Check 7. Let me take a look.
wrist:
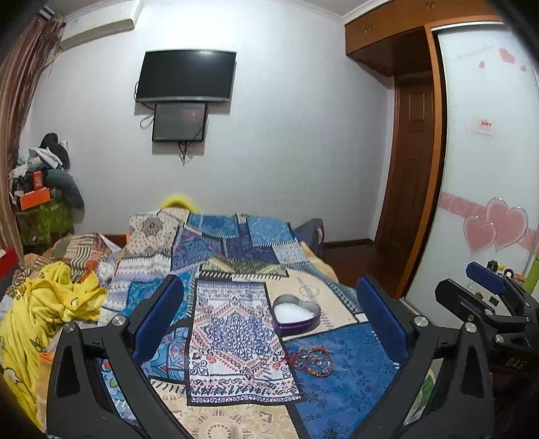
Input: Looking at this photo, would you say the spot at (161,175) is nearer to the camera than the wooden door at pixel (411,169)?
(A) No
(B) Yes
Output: (B)
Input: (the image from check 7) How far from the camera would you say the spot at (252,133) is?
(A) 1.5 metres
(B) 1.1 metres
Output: (A)
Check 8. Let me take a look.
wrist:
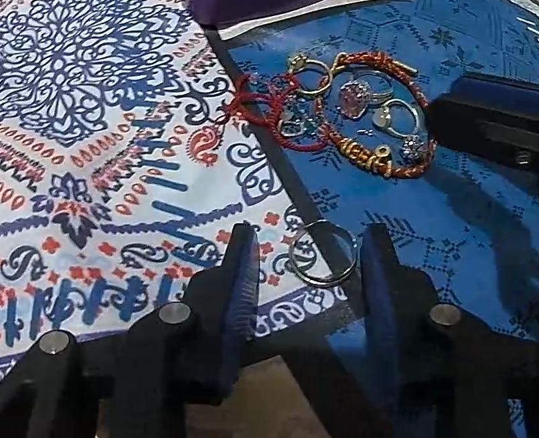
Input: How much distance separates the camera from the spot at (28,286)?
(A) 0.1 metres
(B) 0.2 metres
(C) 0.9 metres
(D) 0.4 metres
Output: (A)
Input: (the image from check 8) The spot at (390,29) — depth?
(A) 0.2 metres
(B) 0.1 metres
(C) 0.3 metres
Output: (A)
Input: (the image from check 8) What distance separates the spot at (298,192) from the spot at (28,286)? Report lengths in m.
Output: 0.1 metres
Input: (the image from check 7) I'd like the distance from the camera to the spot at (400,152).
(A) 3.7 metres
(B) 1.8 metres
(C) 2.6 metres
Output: (B)
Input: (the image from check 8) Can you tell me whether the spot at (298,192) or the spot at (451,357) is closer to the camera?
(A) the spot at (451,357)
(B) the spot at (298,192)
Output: (A)
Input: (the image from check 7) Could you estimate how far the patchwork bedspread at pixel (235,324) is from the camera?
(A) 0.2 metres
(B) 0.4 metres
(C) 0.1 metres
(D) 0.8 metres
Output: (B)
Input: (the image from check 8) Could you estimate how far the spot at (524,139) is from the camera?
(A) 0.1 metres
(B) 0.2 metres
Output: (A)
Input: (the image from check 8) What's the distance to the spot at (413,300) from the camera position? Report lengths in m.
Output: 0.1 metres
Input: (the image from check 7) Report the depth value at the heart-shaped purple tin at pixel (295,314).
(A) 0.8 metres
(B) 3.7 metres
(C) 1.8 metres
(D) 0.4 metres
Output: (D)
